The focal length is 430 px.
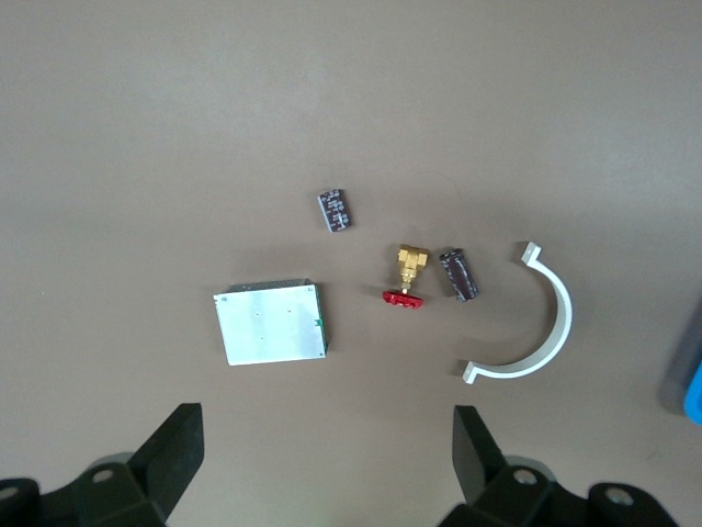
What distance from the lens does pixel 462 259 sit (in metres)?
0.522

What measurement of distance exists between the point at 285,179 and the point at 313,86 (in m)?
0.114

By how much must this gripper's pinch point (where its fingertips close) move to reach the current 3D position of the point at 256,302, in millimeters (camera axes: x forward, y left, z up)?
(367, 112, 20)

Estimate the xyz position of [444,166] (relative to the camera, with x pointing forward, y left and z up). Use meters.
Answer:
(0.512, -0.109, 0.123)

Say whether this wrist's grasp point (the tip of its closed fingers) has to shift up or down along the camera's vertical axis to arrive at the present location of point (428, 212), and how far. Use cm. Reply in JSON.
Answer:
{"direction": "up", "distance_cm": 13.1}

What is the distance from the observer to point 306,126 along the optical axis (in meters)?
0.509

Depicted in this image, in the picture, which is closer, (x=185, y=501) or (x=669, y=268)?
(x=669, y=268)

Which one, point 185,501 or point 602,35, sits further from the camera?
point 185,501

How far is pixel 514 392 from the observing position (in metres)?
0.584

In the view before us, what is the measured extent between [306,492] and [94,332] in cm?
39.1

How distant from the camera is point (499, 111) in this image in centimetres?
49.2

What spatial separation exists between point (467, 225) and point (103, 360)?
54.1cm

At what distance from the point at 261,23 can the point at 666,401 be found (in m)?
0.710

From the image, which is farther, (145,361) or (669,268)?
(145,361)

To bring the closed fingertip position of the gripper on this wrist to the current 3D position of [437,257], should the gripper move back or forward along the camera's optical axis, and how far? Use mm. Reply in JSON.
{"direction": "forward", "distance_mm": 377}

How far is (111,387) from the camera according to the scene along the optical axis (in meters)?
0.617

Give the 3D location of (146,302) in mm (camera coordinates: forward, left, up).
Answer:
(580, 285, -47)

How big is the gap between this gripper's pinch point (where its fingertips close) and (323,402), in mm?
461

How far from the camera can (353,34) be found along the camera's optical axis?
1.573ft

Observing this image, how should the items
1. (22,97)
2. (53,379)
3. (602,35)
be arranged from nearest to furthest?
(602,35) → (22,97) → (53,379)

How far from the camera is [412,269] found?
52.2 cm

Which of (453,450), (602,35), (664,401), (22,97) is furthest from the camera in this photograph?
(664,401)

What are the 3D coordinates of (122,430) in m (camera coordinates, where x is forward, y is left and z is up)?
(0.636, 0.351, -0.246)

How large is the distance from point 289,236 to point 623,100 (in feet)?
1.392

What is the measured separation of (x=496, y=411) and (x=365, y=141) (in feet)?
1.335

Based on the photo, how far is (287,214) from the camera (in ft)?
1.766

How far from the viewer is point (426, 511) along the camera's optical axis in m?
0.644
